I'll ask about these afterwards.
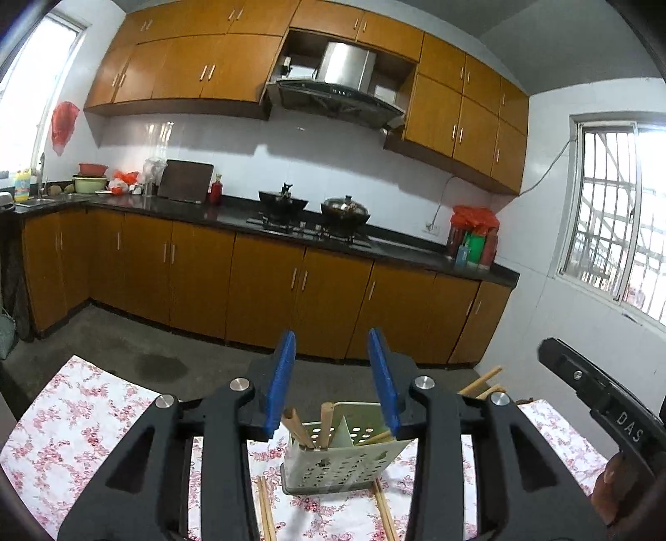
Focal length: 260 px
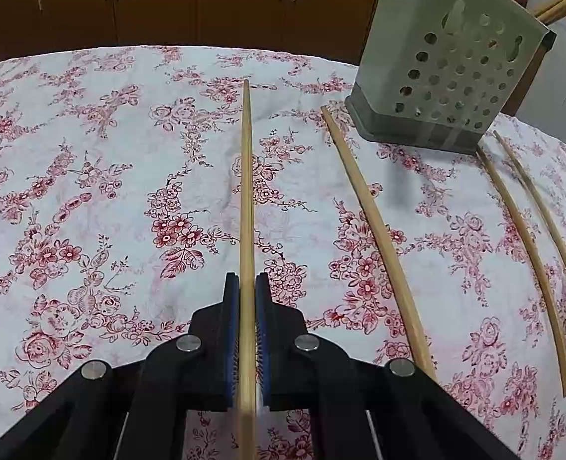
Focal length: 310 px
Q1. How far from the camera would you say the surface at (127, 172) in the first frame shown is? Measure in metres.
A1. Around 1.5 m.

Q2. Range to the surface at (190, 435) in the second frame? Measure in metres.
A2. Around 0.1 m.

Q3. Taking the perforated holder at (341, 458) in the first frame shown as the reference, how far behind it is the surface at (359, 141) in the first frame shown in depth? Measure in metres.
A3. Around 1.5 m.

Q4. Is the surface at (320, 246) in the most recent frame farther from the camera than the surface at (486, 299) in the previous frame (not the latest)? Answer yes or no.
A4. No.

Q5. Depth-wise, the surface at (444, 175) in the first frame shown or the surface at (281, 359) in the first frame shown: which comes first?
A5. The surface at (281, 359) in the first frame shown.

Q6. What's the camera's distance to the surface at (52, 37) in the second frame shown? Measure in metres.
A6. Around 0.9 m.

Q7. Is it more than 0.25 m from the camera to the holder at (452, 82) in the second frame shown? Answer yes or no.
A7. No.

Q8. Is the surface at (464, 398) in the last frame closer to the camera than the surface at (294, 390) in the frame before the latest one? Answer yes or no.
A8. Yes.

